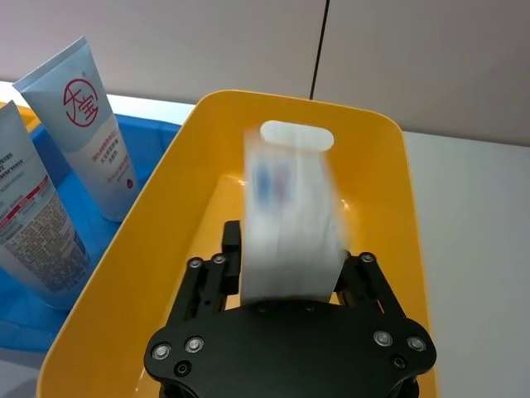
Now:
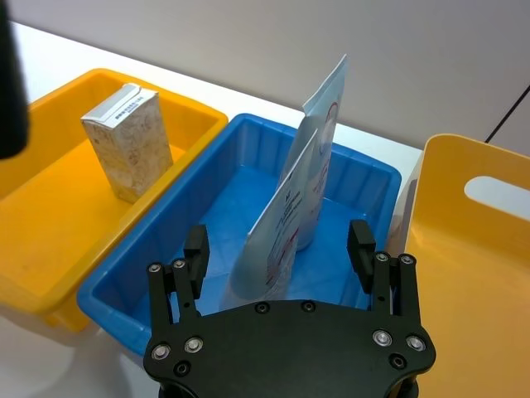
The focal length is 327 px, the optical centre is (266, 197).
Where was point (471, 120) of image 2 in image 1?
[289, 78]
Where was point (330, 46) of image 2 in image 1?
[146, 33]
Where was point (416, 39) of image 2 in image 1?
[213, 14]
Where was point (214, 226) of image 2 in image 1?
hidden
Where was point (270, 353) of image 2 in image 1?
on the gripper
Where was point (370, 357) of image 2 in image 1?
on the gripper
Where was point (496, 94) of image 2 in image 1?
[297, 52]
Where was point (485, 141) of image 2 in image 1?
[309, 94]
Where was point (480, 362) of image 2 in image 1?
hidden
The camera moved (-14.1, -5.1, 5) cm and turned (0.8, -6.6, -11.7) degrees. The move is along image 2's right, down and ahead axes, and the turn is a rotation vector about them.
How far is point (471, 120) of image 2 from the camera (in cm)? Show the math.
Same point in image 1: (289, 78)
Lens distortion: small
With the camera's turn undone = (289, 78) rotated by (-0.8, 6.6, 11.7) degrees = (351, 92)
Parallax in x = 351 − 471 = -120 px
Pixels from centre = 351 − 266 = 85 px
Depth = (focal length × move right − pixels from centre × move ahead) ÷ parallax = (327 × (-14.1) − 85 × 5) ÷ (-120) = (-4610.7 − 425) ÷ (-120) = -5035.7 ÷ (-120) = 42.0 cm
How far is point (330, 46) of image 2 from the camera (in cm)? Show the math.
Same point in image 1: (146, 33)
Lens distortion: small
With the camera's turn undone = (146, 33) rotated by (-0.8, 6.6, 11.7) degrees = (221, 27)
Parallax in x = 221 − 330 = -109 px
Pixels from centre = 221 − 266 = -45 px
Depth = (focal length × move right − pixels from centre × move ahead) ÷ parallax = (327 × (-14.1) − (-45) × 5) ÷ (-109) = (-4610.7 − (-225)) ÷ (-109) = -4385.7 ÷ (-109) = 40.2 cm
